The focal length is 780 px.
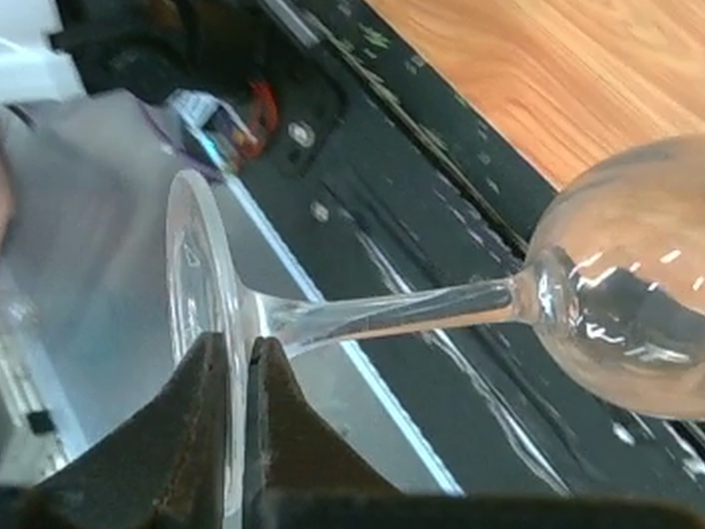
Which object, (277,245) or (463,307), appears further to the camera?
(277,245)

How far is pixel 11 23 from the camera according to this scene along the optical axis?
16.19 inches

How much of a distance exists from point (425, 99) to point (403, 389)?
0.559ft

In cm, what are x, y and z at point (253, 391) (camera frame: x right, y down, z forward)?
(-1.4, 1.8, 11.2)

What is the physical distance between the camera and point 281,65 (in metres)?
0.51

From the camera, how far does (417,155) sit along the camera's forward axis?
17.80 inches

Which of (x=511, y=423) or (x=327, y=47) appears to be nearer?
(x=511, y=423)

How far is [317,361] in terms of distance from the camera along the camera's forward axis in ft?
1.69

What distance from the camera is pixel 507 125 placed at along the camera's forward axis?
41.0 cm

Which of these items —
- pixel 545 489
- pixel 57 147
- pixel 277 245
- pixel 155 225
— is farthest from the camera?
pixel 57 147

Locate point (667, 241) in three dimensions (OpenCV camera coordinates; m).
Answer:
(0.066, -0.005, 0.172)

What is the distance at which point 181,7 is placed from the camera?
468mm

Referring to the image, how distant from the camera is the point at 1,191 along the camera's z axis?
0.79 m

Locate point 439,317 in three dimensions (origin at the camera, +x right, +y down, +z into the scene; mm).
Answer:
(19, 12, 178)

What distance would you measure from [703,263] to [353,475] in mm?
116

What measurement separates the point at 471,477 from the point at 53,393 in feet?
1.68

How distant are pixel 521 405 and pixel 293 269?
181mm

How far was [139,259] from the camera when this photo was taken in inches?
25.59

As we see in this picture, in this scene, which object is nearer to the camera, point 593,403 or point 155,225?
point 593,403

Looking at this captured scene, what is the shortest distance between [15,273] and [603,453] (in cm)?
67.0

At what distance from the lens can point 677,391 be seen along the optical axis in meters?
0.18

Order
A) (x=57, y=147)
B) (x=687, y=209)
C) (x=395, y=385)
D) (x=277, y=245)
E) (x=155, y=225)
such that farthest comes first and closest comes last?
(x=57, y=147), (x=155, y=225), (x=277, y=245), (x=395, y=385), (x=687, y=209)

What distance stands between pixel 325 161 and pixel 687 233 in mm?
344
